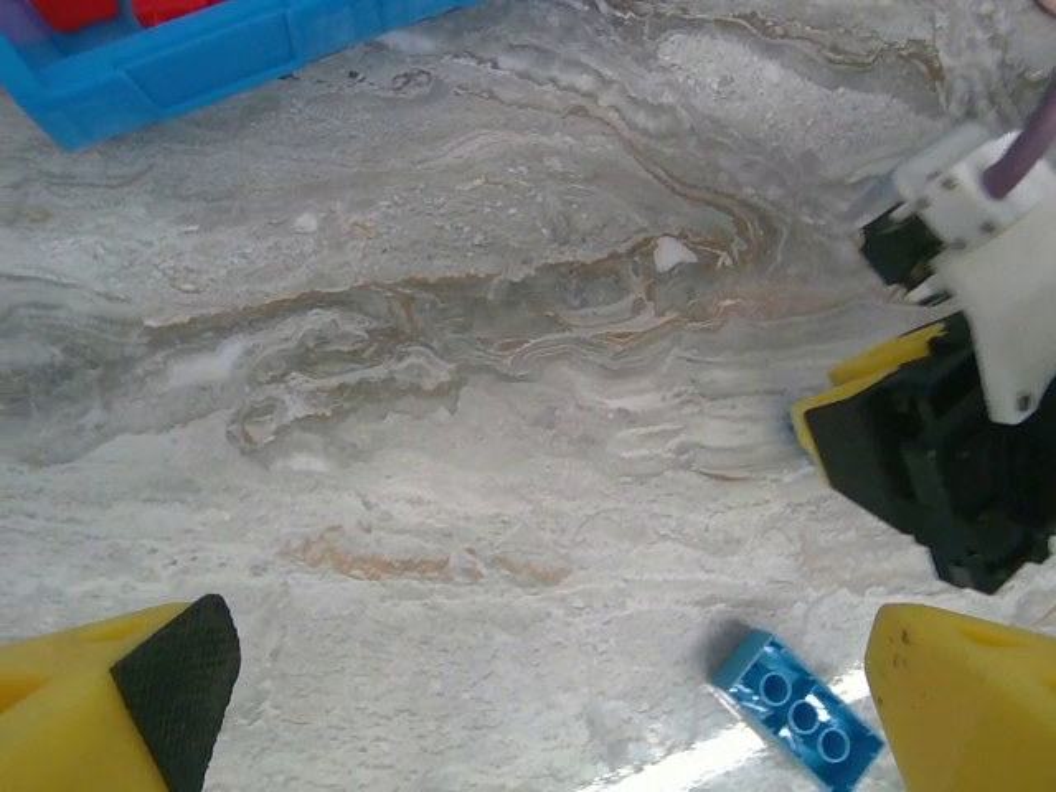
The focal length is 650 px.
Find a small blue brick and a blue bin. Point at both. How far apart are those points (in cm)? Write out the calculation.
Small blue brick: at (786, 702), depth ≈ 26.7 cm
Blue bin: at (96, 83), depth ≈ 25.9 cm
Difference across the image ≈ 37.9 cm
Depth difference = 26.7 - 25.9 = 0.8 cm
Total distance = sqrt(difference across the image^2 + depth difference^2) = sqrt(37.9^2 + 0.8^2) = 37.9 cm
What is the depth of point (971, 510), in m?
0.19
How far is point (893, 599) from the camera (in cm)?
29.8
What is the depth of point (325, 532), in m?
0.28
